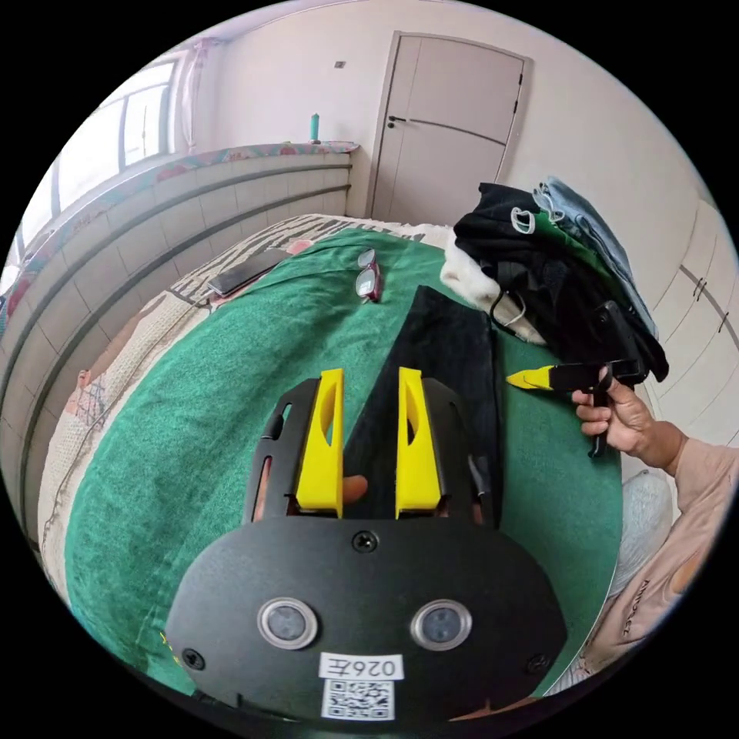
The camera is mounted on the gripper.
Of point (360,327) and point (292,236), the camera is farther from point (292,236).
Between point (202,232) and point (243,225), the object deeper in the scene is point (243,225).
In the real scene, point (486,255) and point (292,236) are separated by 466 millimeters, point to point.
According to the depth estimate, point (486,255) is 309 millimeters from the camera.
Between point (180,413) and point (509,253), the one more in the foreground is point (180,413).
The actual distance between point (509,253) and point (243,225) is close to 1329 millimeters.
